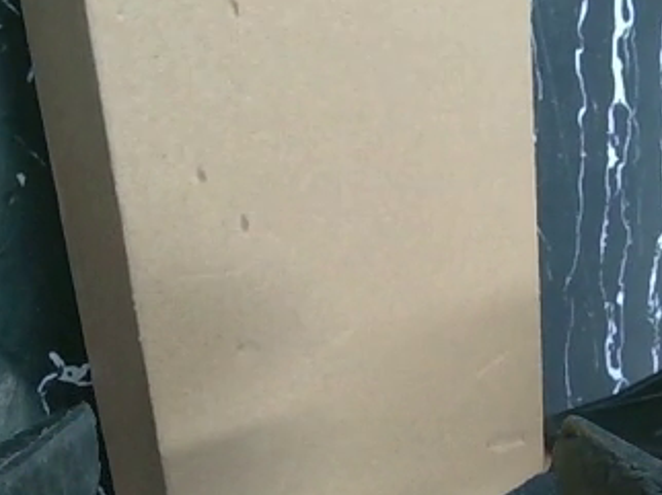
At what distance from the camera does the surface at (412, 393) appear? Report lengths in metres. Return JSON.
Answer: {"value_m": 0.212}
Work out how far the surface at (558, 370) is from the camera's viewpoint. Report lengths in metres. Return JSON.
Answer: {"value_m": 0.348}
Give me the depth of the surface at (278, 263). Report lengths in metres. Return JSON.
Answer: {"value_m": 0.176}
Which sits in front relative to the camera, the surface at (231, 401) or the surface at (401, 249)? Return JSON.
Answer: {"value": "surface at (231, 401)"}
